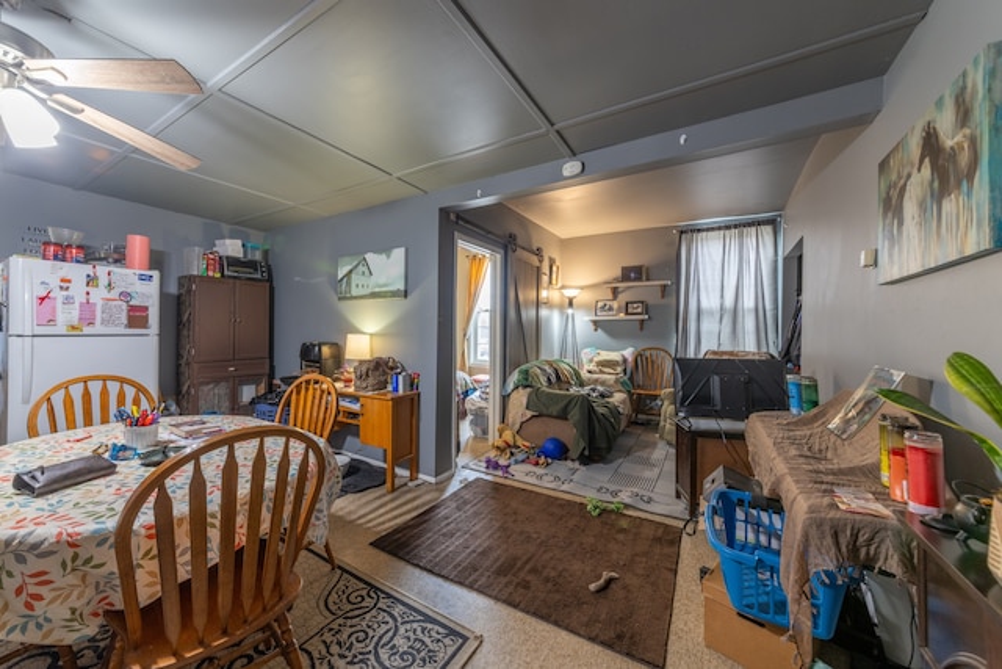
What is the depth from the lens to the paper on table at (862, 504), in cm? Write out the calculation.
Edge pixels: (834, 501), (890, 510)
True size across the view ≈ 15.5 cm
Apparent size = √((890 - 834)² + (510 - 501)²) = 57 px
Focal length ≈ 370 px
Depth = focal length × true size / apparent size = 370 × 15.5 / 57 = 100.6 cm
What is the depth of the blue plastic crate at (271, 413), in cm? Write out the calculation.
Edge pixels: (253, 410), (288, 415)
True size across the view ≈ 31.1 cm
Apparent size = √((288 - 253)² + (415 - 410)²) = 35 px
Depth = focal length × true size / apparent size = 370 × 31.1 / 35 = 328.8 cm
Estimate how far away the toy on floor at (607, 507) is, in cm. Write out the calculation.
Edge pixels: (586, 506), (624, 511)
True size across the view ≈ 26.5 cm
Apparent size = √((624 - 586)² + (511 - 506)²) = 38 px
Depth = focal length × true size / apparent size = 370 × 26.5 / 38 = 258.0 cm
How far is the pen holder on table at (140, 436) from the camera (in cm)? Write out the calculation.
Edge pixels: (123, 436), (158, 436)
True size across the view ≈ 14.2 cm
Apparent size = 158 - 123 = 35 px
Depth = focal length × true size / apparent size = 370 × 14.2 / 35 = 150.1 cm
